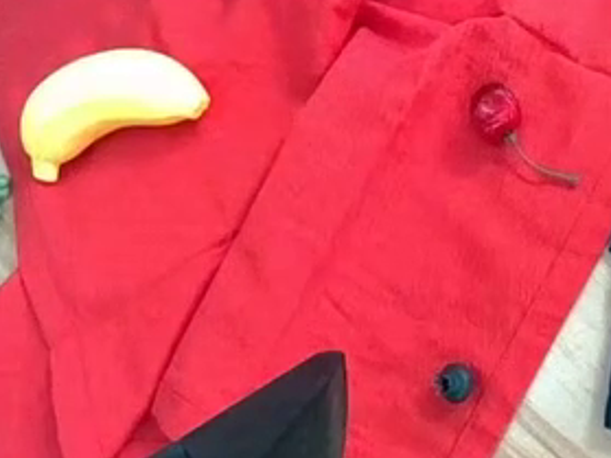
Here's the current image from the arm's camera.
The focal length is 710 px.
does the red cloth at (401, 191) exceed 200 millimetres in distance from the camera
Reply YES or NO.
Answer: YES
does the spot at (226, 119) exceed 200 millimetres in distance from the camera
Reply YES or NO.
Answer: YES
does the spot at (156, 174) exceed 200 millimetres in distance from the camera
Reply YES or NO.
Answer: YES
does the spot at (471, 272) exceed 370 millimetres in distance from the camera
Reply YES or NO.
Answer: NO
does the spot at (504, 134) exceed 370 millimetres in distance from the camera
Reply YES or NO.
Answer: NO
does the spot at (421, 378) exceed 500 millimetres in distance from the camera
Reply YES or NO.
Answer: NO
